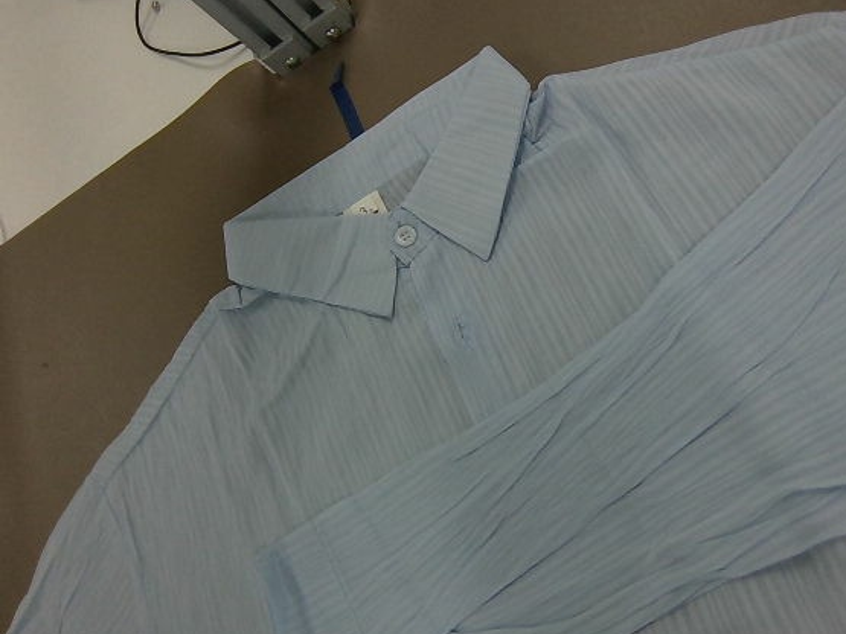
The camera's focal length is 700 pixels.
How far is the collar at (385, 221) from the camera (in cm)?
41.8
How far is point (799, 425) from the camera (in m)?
0.310
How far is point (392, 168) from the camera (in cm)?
42.1
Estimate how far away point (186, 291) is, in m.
0.462
